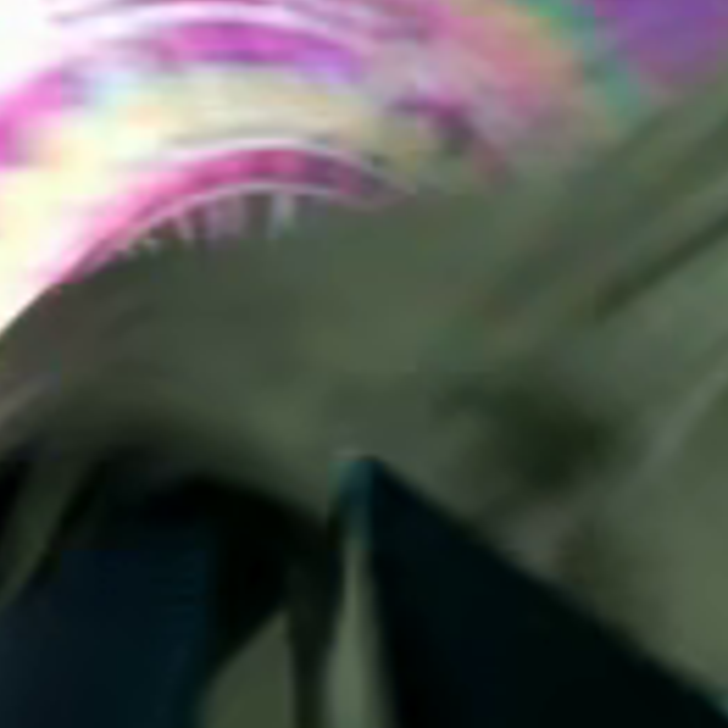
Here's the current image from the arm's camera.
The estimated depth of point column 636, row 2 from the camera is 675 mm.
The estimated depth of point column 230, row 97 from the camera is 523 mm.
The estimated depth of point column 136, row 97 from the camera is 497 mm.
The estimated depth of point column 75, row 13 from the camera is 485 mm.
The estimated depth of point column 336, row 136 from the camera is 553 mm.
The estimated depth of point column 30, row 41 from the camera is 473 mm.
From the lens, point column 136, row 180 is about 493 mm away.
